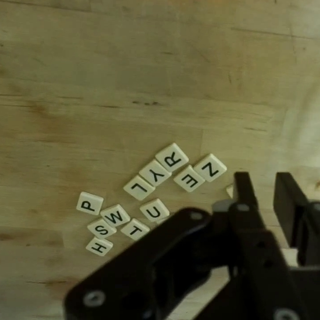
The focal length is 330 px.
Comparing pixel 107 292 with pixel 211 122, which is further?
pixel 211 122

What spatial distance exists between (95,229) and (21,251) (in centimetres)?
8.5

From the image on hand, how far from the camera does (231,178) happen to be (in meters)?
0.25

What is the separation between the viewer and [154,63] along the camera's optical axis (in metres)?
0.21

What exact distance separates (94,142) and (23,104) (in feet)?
0.17

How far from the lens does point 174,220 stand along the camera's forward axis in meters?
0.12

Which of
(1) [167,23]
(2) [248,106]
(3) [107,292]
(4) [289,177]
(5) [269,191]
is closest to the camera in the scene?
(3) [107,292]

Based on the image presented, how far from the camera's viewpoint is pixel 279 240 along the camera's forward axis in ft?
0.94

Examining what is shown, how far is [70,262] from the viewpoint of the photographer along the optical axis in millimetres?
330

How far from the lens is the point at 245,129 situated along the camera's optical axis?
229 mm

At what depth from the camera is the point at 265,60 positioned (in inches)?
7.88

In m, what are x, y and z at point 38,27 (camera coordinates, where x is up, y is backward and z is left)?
(0.080, -0.208, 0.072)

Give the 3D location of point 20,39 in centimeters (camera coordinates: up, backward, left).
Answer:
(7.4, -21.4, 8.5)

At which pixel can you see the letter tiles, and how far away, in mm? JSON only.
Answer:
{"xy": [172, 158], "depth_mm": 244}

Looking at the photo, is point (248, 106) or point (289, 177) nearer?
point (289, 177)

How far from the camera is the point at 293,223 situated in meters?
0.14

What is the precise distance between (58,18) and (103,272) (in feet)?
0.54

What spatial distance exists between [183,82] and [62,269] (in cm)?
23.0
